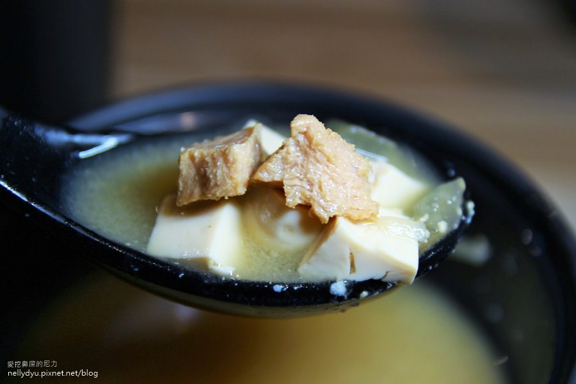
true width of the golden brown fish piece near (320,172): 1.6 cm
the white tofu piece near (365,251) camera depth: 11.0 cm
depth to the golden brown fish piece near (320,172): 11.2 cm
